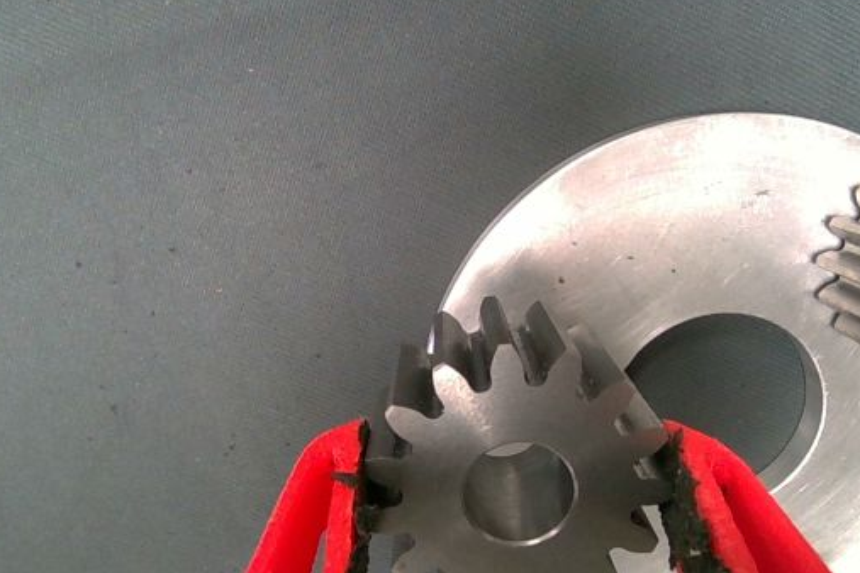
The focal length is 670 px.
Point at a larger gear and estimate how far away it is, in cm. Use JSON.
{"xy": [519, 472], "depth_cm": 10.0}
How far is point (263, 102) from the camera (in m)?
0.144
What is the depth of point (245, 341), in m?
0.158
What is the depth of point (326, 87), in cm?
14.4
